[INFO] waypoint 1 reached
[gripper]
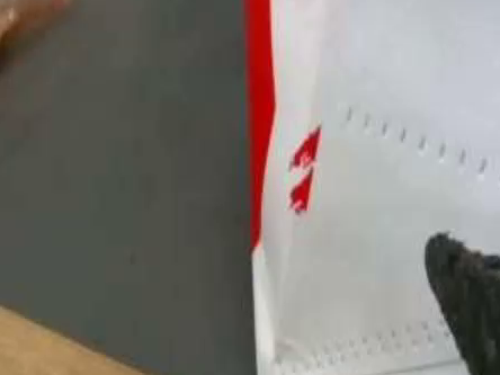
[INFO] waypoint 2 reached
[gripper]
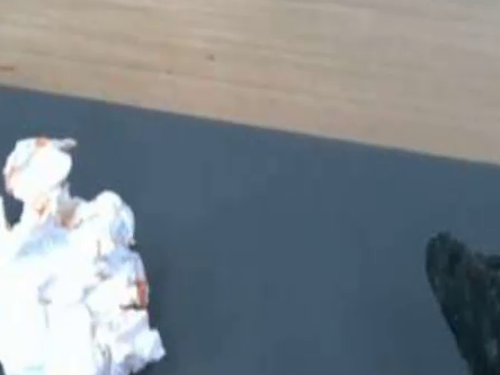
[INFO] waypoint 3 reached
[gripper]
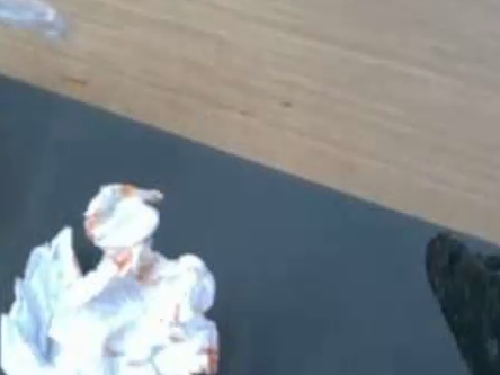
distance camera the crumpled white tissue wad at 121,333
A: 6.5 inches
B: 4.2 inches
A
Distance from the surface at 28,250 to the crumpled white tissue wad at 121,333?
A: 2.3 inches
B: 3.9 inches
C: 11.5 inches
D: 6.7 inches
A
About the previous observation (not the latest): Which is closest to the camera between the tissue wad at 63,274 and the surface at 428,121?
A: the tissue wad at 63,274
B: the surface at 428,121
A
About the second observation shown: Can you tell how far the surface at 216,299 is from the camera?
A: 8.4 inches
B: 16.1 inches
A
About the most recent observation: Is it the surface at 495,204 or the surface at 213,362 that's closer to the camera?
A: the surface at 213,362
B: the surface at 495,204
A
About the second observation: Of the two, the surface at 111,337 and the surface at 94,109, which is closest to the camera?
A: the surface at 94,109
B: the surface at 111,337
B
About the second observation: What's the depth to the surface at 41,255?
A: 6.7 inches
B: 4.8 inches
A
